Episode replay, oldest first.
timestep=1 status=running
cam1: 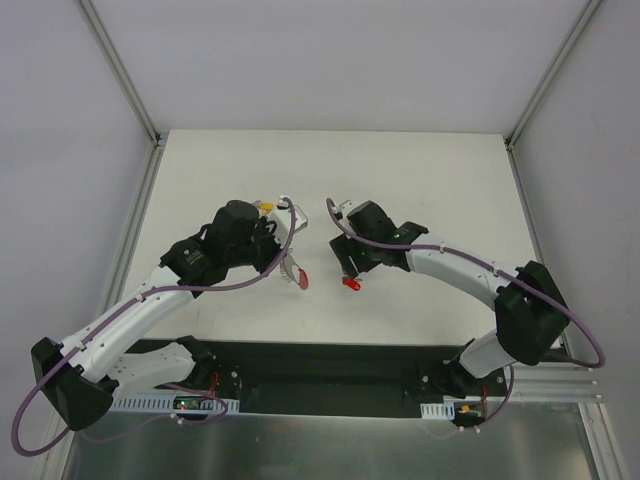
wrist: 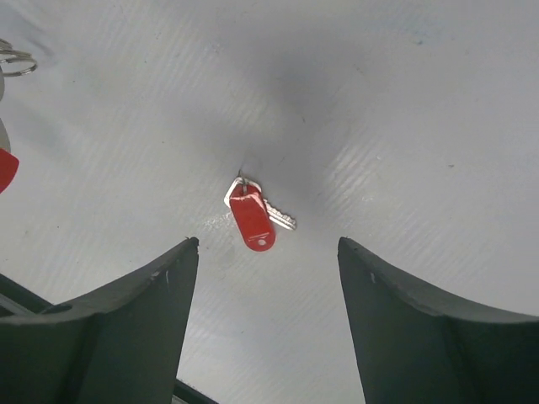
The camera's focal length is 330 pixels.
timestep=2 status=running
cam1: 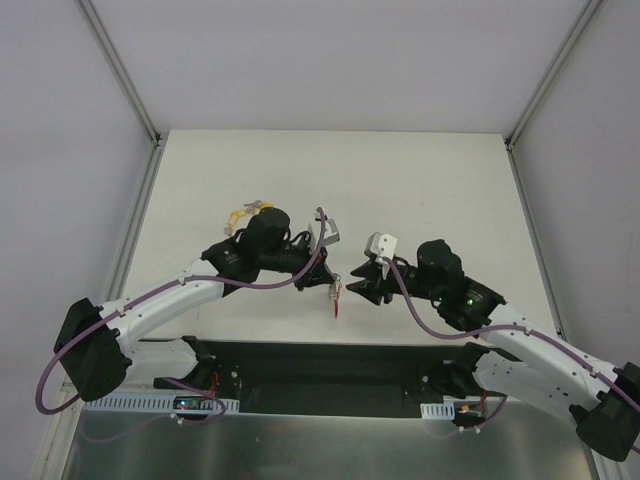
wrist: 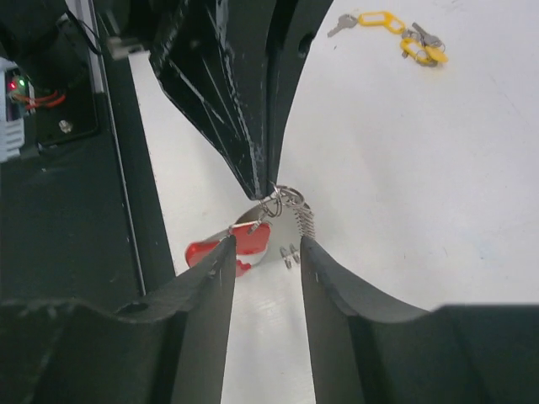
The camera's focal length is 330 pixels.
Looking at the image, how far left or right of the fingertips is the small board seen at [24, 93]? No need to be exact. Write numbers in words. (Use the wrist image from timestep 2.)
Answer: Left: thirty-one centimetres
